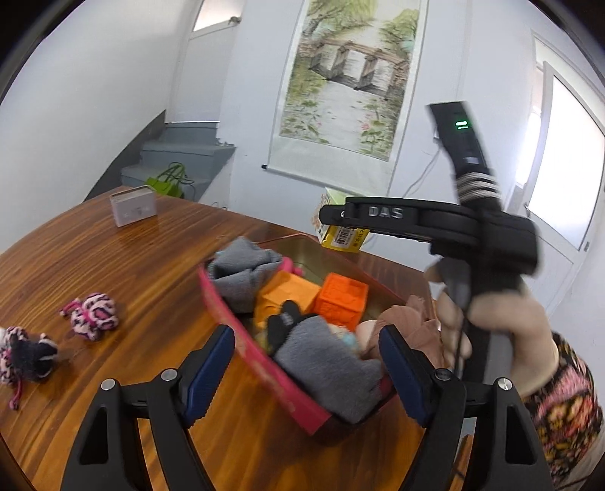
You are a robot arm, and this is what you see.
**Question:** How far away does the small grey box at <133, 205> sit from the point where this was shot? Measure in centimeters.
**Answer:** About 40cm from the camera.

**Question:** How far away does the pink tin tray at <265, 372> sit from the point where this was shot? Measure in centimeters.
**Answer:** About 19cm from the camera.

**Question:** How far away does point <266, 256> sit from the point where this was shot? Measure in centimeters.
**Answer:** About 23cm from the camera.

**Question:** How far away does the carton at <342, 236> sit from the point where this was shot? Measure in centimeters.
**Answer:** About 22cm from the camera.

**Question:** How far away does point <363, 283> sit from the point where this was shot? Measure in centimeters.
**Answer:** About 28cm from the camera.

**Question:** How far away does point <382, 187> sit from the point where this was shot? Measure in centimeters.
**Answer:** About 113cm from the camera.

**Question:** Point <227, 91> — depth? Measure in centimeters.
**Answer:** The depth is 119cm.

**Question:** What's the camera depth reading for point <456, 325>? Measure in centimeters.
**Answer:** Looks like 12cm.

